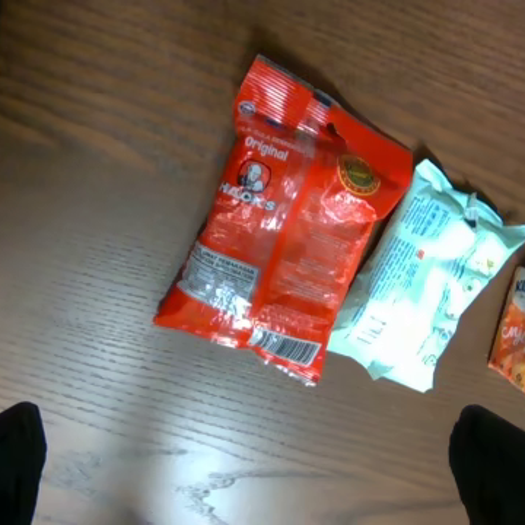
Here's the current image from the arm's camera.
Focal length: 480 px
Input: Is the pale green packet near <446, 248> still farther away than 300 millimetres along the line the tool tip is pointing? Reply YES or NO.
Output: NO
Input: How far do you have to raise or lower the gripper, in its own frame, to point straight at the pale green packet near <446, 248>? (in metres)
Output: down 0.045 metres
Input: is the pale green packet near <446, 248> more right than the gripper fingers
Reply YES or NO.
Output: YES
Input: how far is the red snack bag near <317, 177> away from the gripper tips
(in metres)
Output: 0.188 metres
